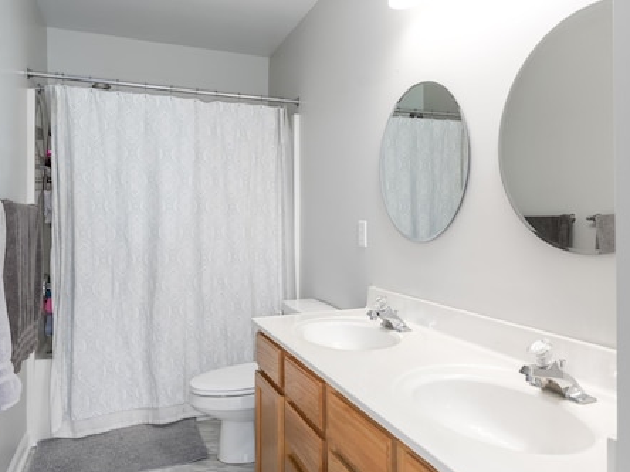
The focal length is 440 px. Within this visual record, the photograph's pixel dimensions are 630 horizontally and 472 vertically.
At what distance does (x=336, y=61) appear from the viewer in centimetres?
232

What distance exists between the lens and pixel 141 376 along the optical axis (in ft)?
8.67

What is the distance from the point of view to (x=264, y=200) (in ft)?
9.40

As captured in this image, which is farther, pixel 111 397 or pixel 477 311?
pixel 111 397

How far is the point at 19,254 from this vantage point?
1578 millimetres

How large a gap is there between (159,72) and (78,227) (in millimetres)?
1413

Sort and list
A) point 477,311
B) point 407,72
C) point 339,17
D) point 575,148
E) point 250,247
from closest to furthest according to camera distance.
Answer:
1. point 575,148
2. point 477,311
3. point 407,72
4. point 339,17
5. point 250,247

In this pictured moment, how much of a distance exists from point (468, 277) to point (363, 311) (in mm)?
605

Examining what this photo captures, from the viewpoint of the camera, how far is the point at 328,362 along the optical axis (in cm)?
126

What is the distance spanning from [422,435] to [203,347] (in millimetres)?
2136

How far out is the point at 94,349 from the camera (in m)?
2.53

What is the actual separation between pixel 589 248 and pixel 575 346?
24 cm

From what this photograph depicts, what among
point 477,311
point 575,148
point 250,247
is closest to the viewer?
point 575,148

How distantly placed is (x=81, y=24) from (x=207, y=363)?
2.41 meters

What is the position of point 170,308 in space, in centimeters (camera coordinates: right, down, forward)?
(-87, 43, 266)

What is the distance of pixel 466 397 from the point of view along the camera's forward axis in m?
1.13

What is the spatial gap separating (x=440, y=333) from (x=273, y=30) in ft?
7.84

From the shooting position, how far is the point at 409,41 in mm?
1712

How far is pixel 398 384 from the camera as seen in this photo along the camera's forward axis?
1.09 meters

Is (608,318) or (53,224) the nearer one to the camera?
(608,318)

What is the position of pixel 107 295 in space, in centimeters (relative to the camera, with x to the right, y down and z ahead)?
(-120, 34, 254)

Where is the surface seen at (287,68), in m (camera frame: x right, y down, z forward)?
(-0.20, -1.20, 3.09)

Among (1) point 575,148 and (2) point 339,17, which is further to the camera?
(2) point 339,17
